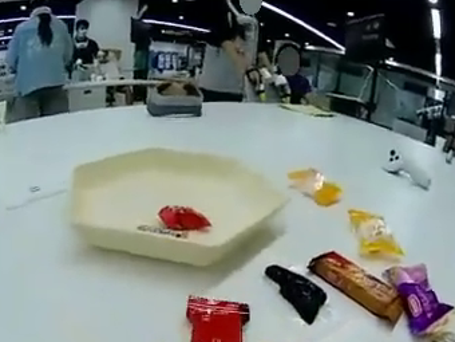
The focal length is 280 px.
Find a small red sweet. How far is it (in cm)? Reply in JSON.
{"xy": [177, 217], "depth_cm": 23.8}
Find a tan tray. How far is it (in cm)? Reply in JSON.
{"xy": [121, 192], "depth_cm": 30.0}
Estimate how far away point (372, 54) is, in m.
1.436
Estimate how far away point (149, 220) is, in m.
0.254
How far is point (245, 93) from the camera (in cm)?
146.7
